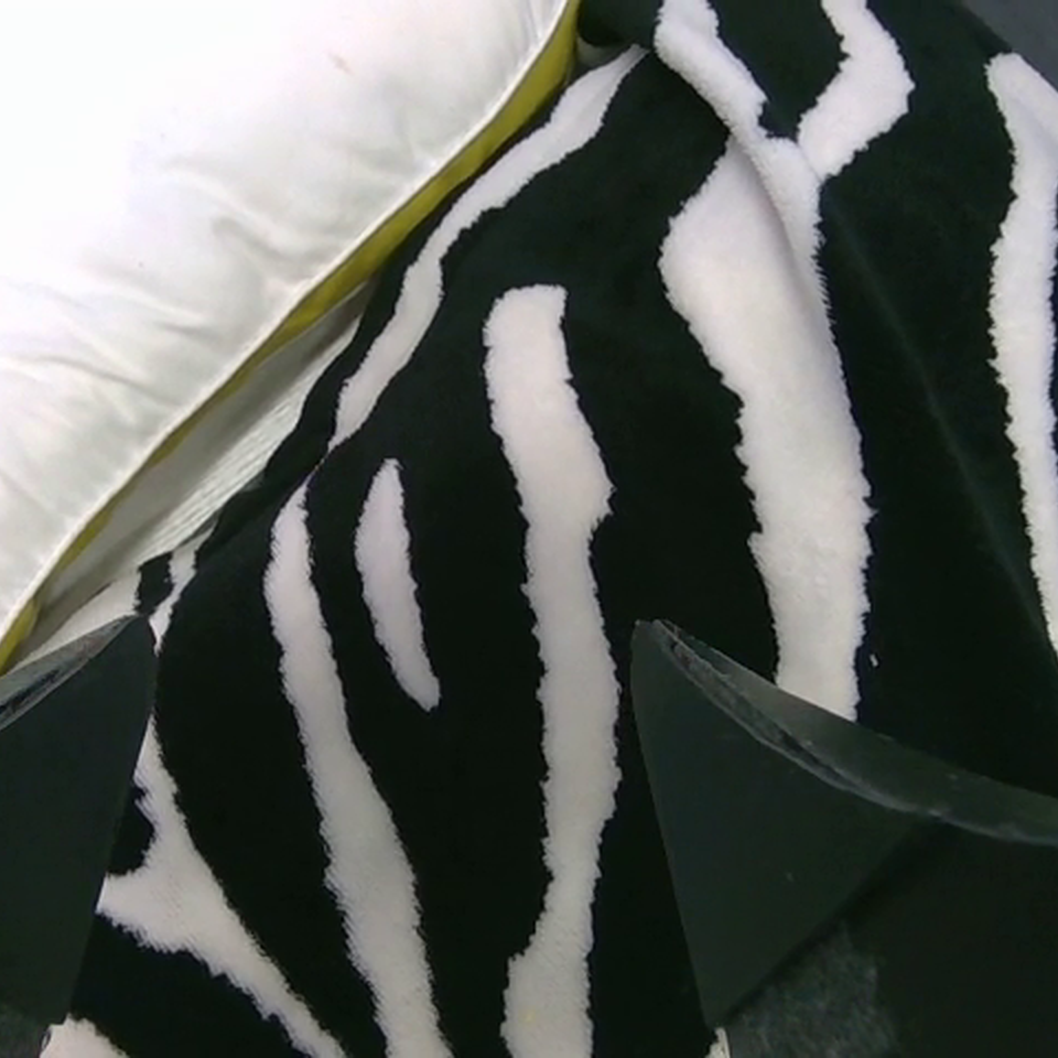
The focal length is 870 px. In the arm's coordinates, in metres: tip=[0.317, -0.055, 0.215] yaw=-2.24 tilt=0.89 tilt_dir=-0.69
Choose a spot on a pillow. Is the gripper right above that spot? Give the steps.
Pillow: at (14, 289)
Spot straight below the gripper: (400, 614)
Error right in the image: about -0.122 m
Error up in the image: about 0.095 m
Image right, in the arm's axes = (cos(yaw), sin(yaw)) = (cos(-2.24), sin(-2.24)) = (-0.620, -0.784)
Image up, in the arm's axes = (-sin(yaw), cos(yaw)) = (0.784, -0.620)
Move = error right * image right + error up * image up = -0.122 * (-0.620, -0.784) + 0.095 * (0.784, -0.620) = (0.150, 0.037) m
Goal = tip + move = (0.317, -0.055) + (0.150, 0.037) = (0.467, -0.018) m
Distance to move = sqrt(0.150^2 + 0.037^2) = 0.154 m
Lined up (within 0.02 m)? 0.154 >= 0.02, so no
